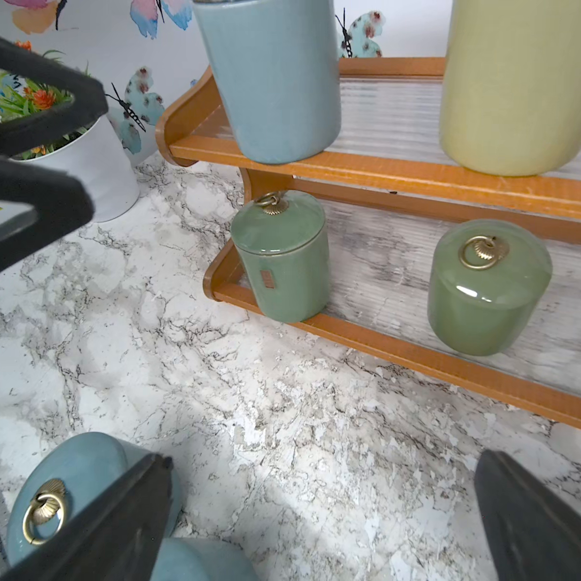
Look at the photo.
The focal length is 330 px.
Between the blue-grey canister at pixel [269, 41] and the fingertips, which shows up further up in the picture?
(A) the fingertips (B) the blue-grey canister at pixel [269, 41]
B
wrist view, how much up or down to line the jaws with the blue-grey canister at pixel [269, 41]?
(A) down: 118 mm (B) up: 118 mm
B
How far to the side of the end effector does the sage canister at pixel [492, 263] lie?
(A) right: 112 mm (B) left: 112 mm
A
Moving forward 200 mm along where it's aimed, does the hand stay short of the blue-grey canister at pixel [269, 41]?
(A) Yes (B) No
B
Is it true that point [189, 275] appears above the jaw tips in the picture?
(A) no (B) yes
B
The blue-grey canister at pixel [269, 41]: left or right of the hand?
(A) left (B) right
A
